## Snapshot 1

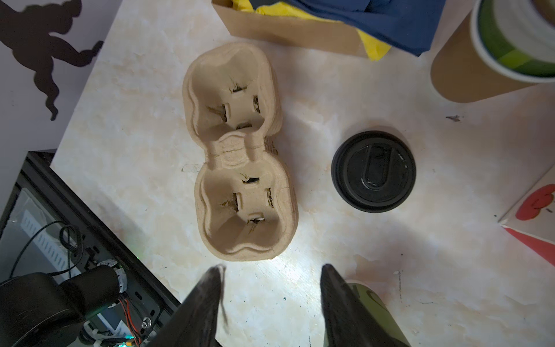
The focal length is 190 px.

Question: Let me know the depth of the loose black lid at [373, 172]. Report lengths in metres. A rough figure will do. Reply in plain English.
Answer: Looking through the camera, the loose black lid at [373, 172] is about 0.22 meters away.

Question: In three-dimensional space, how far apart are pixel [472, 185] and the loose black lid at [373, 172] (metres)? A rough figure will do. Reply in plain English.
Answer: Pixel [472, 185] and the loose black lid at [373, 172] sit about 0.11 meters from each other.

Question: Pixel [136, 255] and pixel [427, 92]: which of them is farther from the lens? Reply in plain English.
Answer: Of the pair pixel [136, 255] and pixel [427, 92], the one farther out is pixel [136, 255].

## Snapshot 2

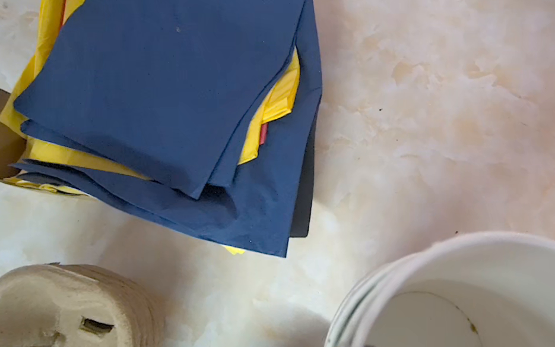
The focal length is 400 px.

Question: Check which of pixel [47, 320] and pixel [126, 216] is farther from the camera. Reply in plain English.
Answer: Looking at pixel [47, 320] and pixel [126, 216], the one further back is pixel [126, 216].

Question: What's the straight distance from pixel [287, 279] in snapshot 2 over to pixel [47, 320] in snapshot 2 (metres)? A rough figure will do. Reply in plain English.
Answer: A straight line from pixel [287, 279] in snapshot 2 to pixel [47, 320] in snapshot 2 would be 0.16 meters long.

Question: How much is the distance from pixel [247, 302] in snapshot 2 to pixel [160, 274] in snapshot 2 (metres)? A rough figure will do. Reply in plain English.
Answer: Straight-line distance, pixel [247, 302] in snapshot 2 to pixel [160, 274] in snapshot 2: 0.07 meters.

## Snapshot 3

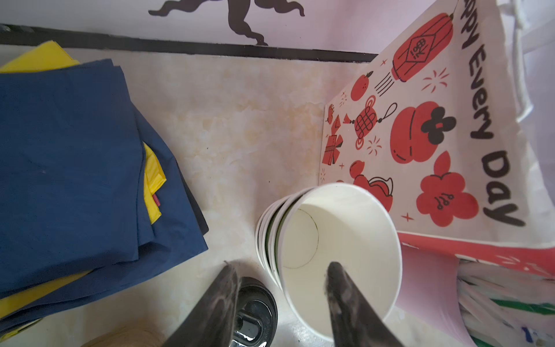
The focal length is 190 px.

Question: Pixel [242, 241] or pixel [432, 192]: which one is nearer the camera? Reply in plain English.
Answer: In the depth comparison of pixel [242, 241] and pixel [432, 192], the closer one is pixel [432, 192].

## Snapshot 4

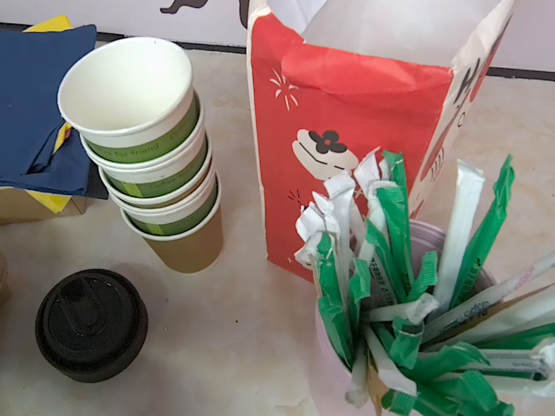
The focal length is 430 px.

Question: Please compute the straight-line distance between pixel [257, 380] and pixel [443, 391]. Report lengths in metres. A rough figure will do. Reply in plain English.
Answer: The distance from pixel [257, 380] to pixel [443, 391] is 0.22 meters.

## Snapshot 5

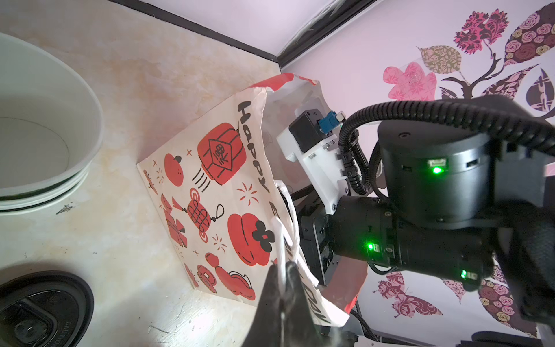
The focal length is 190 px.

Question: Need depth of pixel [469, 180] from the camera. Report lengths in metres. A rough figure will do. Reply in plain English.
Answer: The photo places pixel [469, 180] at a depth of 0.10 meters.

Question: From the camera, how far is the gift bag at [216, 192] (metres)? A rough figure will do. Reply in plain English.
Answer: The camera depth at the gift bag at [216, 192] is 0.20 meters.

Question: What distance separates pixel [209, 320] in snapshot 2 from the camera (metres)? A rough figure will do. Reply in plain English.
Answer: The z-distance from the camera to pixel [209, 320] in snapshot 2 is 0.32 meters.

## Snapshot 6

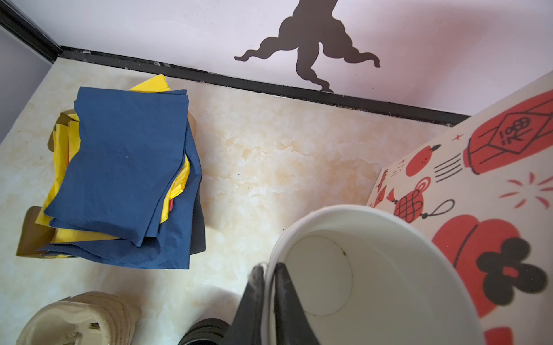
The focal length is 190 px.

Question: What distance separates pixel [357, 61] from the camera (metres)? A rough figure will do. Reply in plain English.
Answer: The distance from the camera to pixel [357, 61] comes out to 0.32 meters.

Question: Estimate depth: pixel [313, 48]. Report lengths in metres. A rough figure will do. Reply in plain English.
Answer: Looking through the camera, pixel [313, 48] is about 0.32 meters away.

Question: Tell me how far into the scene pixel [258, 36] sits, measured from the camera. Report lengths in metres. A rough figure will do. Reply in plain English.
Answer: From the lens, pixel [258, 36] is about 0.33 meters away.

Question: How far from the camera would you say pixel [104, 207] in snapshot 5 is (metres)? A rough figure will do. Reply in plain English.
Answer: The camera sees pixel [104, 207] in snapshot 5 at a depth of 0.26 meters.

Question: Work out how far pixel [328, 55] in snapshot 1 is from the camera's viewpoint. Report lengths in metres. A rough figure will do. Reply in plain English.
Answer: Looking through the camera, pixel [328, 55] in snapshot 1 is about 0.26 meters away.

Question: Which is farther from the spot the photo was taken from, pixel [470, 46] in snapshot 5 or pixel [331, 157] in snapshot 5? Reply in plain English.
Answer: Checking pixel [470, 46] in snapshot 5 against pixel [331, 157] in snapshot 5, the farther from the camera turns out to be pixel [470, 46] in snapshot 5.

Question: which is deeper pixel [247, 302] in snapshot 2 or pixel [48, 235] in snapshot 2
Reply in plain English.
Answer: Of pixel [247, 302] in snapshot 2 and pixel [48, 235] in snapshot 2, the one with the larger depth is pixel [48, 235] in snapshot 2.

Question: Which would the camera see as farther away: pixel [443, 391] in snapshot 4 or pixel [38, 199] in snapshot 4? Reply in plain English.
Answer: Of the pair pixel [443, 391] in snapshot 4 and pixel [38, 199] in snapshot 4, the one farther out is pixel [38, 199] in snapshot 4.

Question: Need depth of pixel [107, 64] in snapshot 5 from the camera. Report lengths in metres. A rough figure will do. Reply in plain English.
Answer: The photo places pixel [107, 64] in snapshot 5 at a depth of 0.29 meters.

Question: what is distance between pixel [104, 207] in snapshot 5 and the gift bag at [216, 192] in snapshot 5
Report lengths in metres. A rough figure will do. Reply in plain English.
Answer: The 3D distance between pixel [104, 207] in snapshot 5 and the gift bag at [216, 192] in snapshot 5 comes to 0.18 meters.

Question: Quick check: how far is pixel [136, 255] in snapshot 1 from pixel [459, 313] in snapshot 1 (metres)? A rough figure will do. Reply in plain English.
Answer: The straight-line distance between pixel [136, 255] in snapshot 1 and pixel [459, 313] in snapshot 1 is 0.45 meters.

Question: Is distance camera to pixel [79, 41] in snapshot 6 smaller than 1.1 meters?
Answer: Yes

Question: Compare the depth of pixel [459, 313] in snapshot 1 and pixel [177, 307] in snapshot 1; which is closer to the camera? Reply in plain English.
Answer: Out of pixel [459, 313] in snapshot 1 and pixel [177, 307] in snapshot 1, closest to the camera is pixel [459, 313] in snapshot 1.

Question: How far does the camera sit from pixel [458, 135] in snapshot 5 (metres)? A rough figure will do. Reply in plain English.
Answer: The z-distance from the camera to pixel [458, 135] in snapshot 5 is 0.10 meters.

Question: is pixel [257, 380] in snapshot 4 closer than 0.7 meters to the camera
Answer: Yes

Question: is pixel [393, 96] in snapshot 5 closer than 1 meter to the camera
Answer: Yes

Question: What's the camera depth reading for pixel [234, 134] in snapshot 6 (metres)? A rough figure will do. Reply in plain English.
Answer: From where the picture was taken, pixel [234, 134] in snapshot 6 is about 0.35 meters away.

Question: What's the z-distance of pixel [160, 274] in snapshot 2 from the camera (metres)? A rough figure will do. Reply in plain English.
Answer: Along the camera's viewing axis, pixel [160, 274] in snapshot 2 is 0.34 meters out.

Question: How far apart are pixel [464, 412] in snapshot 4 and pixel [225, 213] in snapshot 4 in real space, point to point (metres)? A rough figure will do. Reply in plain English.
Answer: A straight line from pixel [464, 412] in snapshot 4 to pixel [225, 213] in snapshot 4 would be 0.33 meters long.

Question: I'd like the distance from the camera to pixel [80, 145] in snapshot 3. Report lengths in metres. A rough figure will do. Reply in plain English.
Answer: Along the camera's viewing axis, pixel [80, 145] in snapshot 3 is 0.21 meters out.

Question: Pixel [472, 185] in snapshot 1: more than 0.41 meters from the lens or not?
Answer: No

